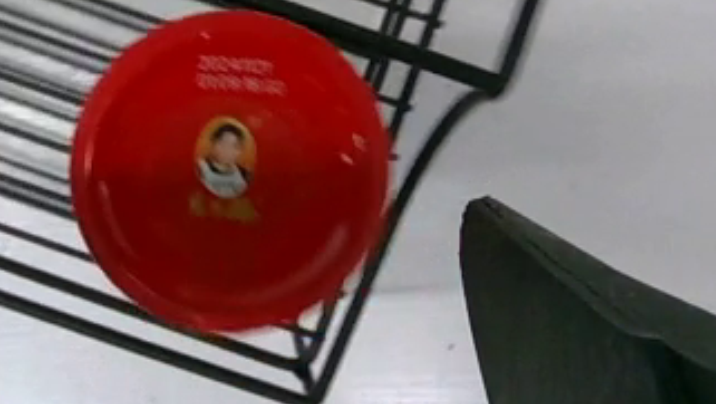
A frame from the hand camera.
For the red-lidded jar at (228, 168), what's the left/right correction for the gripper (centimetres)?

right 0.4 cm

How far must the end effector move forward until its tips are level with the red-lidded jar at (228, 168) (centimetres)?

2.3 cm

